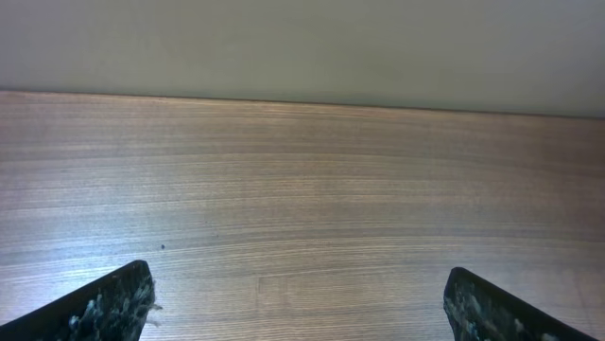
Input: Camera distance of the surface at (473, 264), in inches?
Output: approx. 17.9 in
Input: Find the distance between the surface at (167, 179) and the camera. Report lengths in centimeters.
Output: approx. 44.5 cm
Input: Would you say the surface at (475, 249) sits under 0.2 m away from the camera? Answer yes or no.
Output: no
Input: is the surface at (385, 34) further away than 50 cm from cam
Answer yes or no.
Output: no
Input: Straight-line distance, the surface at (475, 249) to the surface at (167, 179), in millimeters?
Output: approx. 472 mm
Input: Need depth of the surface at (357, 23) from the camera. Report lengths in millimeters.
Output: approx. 402 mm
